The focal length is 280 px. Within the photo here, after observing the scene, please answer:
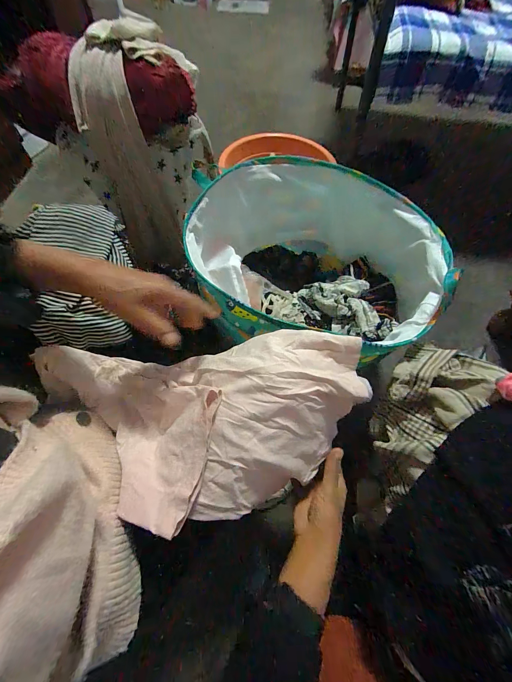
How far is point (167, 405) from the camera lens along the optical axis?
0.393 m

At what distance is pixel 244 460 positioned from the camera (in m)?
0.327

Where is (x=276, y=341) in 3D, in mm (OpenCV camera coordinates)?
(26, 0, 359)

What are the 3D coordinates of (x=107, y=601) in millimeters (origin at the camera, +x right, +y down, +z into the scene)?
(-155, 271, 288)

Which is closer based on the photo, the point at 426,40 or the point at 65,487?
the point at 65,487

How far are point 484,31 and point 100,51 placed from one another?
1.076m

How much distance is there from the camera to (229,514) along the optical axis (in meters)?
0.343

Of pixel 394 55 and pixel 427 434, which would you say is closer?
pixel 427 434

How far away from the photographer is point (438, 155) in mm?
990

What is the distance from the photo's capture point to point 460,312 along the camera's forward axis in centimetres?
102.3

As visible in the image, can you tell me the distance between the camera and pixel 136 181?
633 mm

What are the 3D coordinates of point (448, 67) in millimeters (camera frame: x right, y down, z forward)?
(518, -735, 745)

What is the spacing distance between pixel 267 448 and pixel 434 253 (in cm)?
51.8

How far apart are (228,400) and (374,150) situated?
1.153 meters

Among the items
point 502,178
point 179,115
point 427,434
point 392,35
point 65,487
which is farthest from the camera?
point 502,178

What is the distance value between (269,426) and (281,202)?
0.617 m

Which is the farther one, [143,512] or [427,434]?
[427,434]

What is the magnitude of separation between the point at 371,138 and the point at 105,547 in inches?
51.42

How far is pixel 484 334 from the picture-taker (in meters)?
0.975

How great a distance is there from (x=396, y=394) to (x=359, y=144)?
101.6 centimetres

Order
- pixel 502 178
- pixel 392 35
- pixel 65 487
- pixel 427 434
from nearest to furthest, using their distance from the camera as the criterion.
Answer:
1. pixel 65 487
2. pixel 427 434
3. pixel 392 35
4. pixel 502 178

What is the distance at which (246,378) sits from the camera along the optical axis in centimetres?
33.9

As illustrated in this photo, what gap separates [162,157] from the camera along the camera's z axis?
0.606 m
